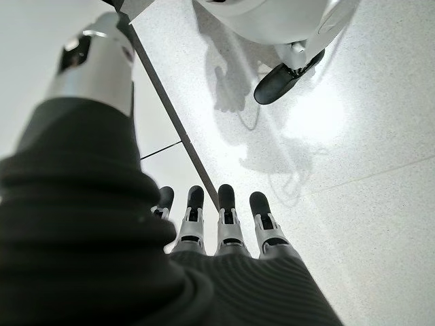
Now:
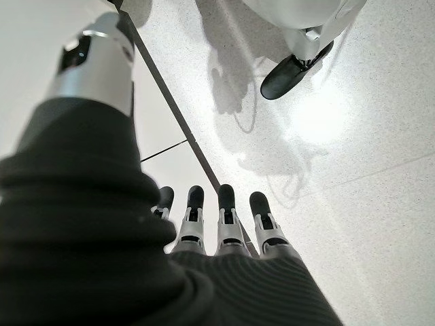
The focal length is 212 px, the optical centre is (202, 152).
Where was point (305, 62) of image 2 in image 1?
[295, 70]
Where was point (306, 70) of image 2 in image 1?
[297, 78]
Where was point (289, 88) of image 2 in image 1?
[281, 94]
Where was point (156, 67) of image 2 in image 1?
[154, 68]
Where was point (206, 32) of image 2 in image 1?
[203, 36]
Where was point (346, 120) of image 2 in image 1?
[335, 127]
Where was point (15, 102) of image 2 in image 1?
[13, 104]
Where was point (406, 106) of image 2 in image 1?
[393, 115]
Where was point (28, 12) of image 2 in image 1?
[28, 17]
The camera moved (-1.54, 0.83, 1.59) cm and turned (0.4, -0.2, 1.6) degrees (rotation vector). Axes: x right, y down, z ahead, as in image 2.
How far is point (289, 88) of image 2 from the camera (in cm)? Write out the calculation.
In image 1: (281, 94)
Lens distortion: small
Without the rotation = (281, 94) rotated by (-0.4, 0.2, -1.6) degrees = (280, 93)
Parallax in x = 280 - 289 = -9 px, too small to triangulate
Estimated depth ~ 52.7 cm
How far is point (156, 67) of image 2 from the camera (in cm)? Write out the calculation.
In image 1: (154, 68)
Lens distortion: small
Without the rotation = (154, 68) rotated by (-0.4, 0.2, -1.6) degrees = (153, 71)
Parallax in y = 71 - 67 = 4 px, too small to triangulate
Estimated depth ~ 62.6 cm
